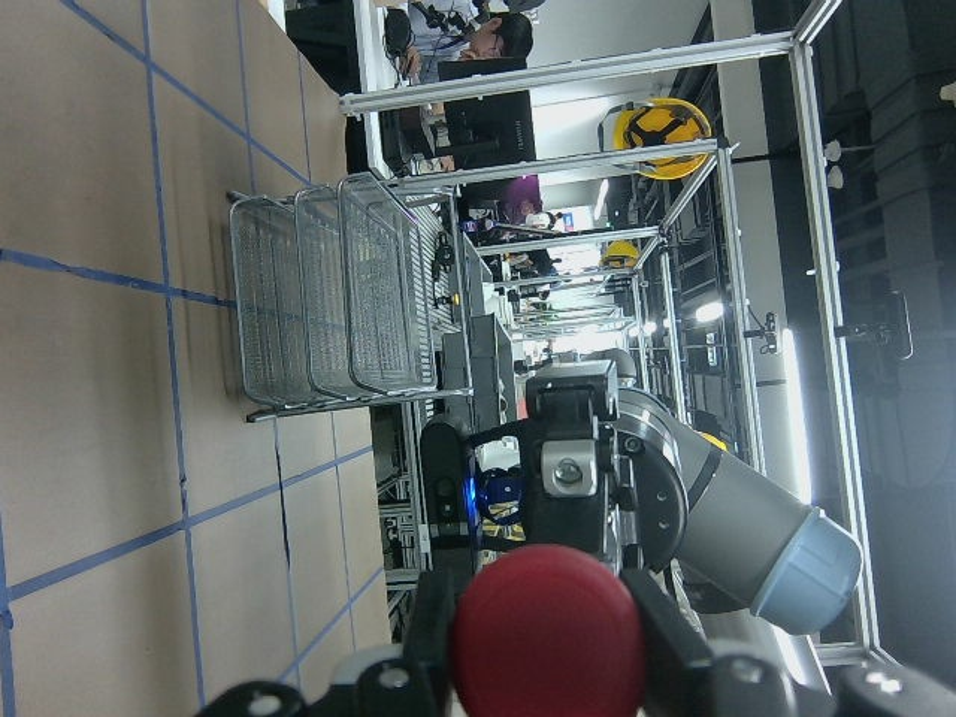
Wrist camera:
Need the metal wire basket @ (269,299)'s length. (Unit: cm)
Looks like 26.5cm.
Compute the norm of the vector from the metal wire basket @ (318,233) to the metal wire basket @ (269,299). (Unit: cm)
Best guess: 10.6cm.
